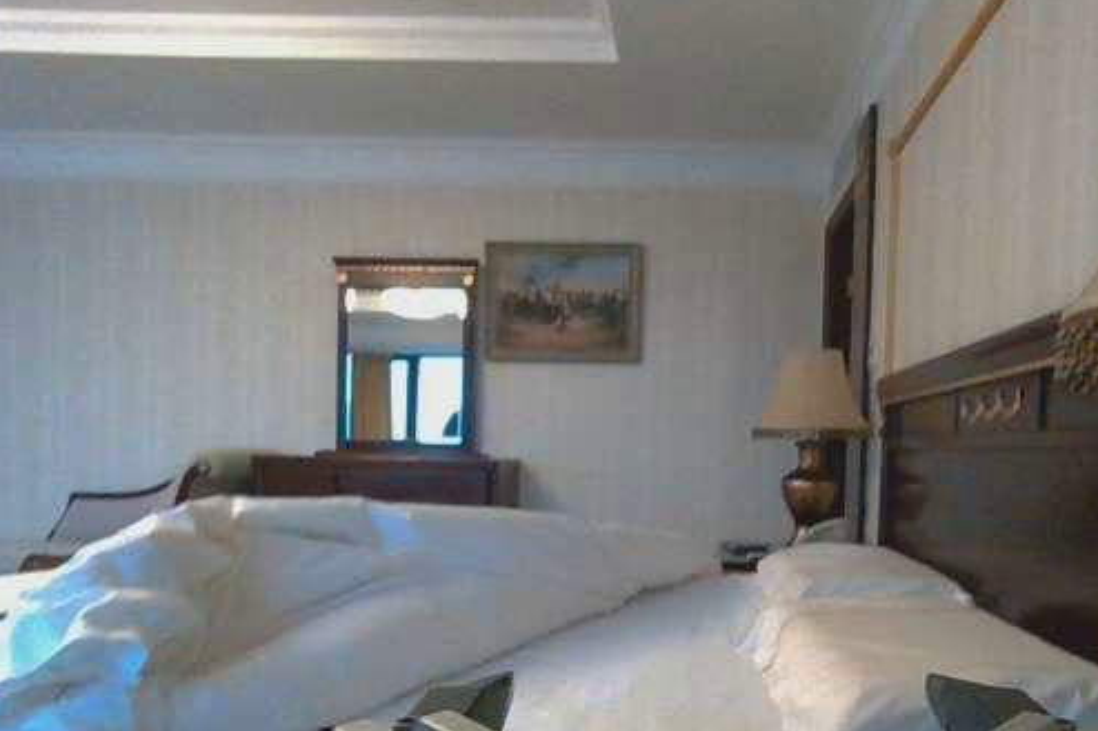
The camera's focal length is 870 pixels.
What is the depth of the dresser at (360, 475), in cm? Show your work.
Physical span ≈ 119.8 cm
Edge pixels: (254, 471), (516, 481)
Apparent span = √((516 − 254)² + (481 − 471)²) = 262 px
Depth = focal length × physical span / apparent span = 870 × 119.8 / 262 = 397.8 cm
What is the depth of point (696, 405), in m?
4.452
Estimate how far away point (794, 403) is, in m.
3.057
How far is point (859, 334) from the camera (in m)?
3.359
